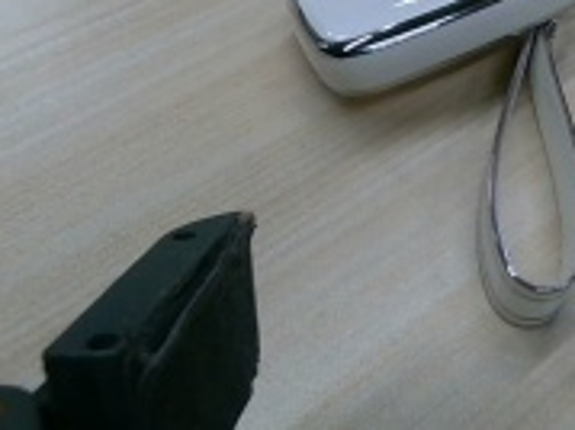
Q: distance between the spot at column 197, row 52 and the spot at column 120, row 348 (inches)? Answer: Approx. 5.0 inches
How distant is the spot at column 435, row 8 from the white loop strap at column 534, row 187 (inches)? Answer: Approx. 1.8 inches
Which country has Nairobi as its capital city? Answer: Nairobi is the capital of Kenya.
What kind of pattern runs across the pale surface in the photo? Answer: It has a streaky, wood-like grain pattern.
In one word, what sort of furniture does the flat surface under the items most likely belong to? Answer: Table
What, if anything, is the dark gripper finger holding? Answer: The gripper finger doesn't appear to be holding anything.
